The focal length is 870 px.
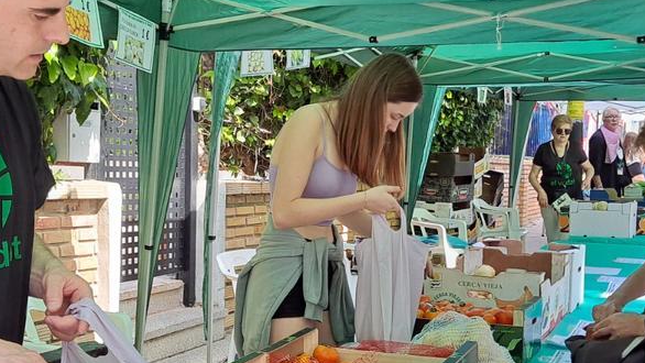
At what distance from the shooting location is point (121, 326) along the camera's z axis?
11.1ft

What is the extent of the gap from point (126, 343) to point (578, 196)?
310 inches

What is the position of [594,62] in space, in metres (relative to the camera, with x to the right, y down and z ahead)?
(2.22, -0.97, 7.23)

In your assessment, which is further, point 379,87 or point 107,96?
point 107,96

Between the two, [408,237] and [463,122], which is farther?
[463,122]

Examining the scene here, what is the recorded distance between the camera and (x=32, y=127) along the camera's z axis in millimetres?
1519

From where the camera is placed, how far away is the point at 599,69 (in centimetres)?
768

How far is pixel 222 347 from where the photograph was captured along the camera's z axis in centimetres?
660

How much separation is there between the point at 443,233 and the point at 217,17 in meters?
3.91

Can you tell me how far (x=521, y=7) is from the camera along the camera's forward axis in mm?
4213

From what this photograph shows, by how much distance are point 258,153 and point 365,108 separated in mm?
4996

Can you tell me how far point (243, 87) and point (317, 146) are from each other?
4839 millimetres

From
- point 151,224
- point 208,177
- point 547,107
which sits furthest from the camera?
point 547,107

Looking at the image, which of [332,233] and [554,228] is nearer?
[332,233]

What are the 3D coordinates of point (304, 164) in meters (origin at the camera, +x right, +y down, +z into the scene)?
(-0.06, -0.06, 2.91)

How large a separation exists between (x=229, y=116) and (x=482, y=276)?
4.48m

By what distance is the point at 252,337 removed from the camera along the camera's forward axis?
3.03 m

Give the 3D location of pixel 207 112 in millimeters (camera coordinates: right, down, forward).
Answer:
(-947, -562, 7150)

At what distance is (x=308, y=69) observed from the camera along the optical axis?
8293 mm

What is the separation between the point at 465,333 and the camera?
251 centimetres

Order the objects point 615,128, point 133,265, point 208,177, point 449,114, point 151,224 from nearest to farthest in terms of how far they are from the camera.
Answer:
1. point 151,224
2. point 208,177
3. point 133,265
4. point 615,128
5. point 449,114

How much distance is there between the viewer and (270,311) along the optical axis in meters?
2.97

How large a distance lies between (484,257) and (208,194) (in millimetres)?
1887
